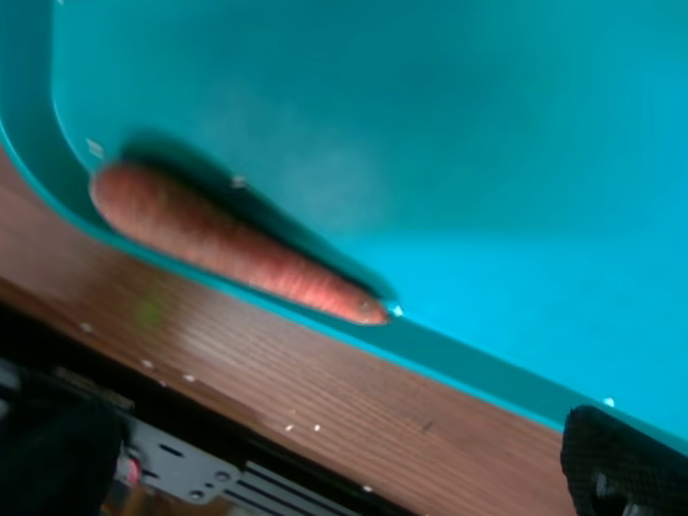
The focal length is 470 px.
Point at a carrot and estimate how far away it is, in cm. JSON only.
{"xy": [151, 207], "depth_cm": 16.6}
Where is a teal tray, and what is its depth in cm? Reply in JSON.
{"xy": [521, 155], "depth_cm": 15.8}
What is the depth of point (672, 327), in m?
0.192
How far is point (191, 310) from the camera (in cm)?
23.6
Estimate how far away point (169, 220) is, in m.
0.169
